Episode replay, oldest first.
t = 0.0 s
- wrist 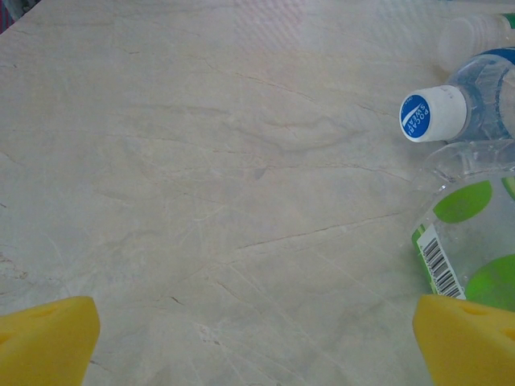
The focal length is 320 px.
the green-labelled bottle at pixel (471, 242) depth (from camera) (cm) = 11.9
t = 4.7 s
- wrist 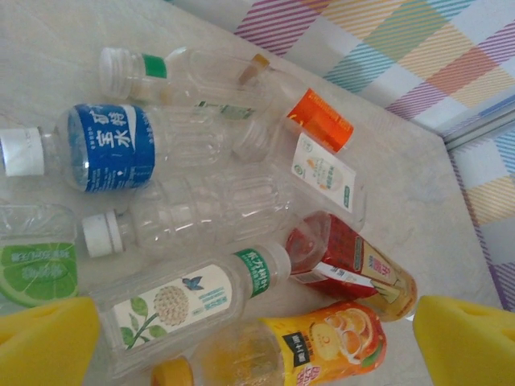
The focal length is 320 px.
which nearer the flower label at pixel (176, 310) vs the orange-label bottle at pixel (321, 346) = flower label
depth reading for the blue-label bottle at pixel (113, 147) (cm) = 21.1
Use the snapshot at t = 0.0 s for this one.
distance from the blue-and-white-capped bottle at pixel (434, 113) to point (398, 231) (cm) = 6.7
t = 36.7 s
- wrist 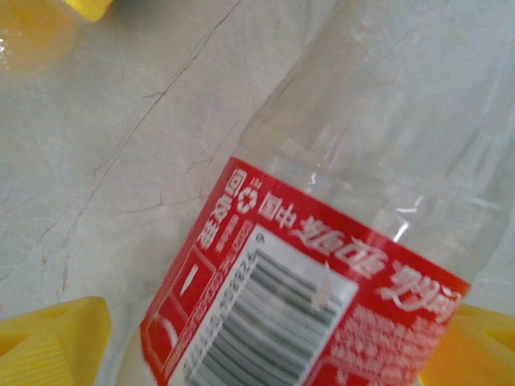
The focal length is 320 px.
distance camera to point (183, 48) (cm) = 11.2
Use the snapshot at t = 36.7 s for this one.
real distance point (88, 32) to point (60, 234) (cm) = 7.4
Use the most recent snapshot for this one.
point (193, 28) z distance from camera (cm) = 11.1
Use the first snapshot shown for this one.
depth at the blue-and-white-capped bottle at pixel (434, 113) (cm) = 17.0
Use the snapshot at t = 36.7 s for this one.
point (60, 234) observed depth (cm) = 11.6
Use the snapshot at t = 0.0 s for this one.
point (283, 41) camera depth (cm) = 29.4
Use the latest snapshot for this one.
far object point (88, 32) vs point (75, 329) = point (88, 32)
